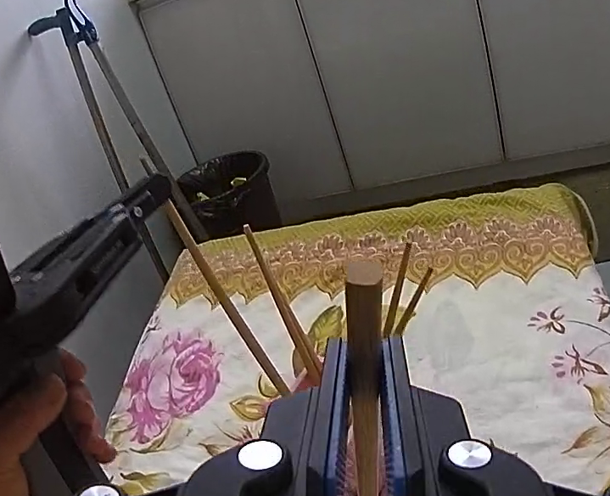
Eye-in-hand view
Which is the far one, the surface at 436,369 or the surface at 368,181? surface at 368,181
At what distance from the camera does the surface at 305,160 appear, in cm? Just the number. 134.0
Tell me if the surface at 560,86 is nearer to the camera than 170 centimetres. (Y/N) Y.
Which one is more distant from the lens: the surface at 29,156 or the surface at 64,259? surface at 29,156
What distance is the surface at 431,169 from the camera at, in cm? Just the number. 130.0
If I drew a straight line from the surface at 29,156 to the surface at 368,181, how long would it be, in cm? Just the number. 84.1
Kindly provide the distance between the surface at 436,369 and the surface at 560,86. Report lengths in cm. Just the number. 91.0
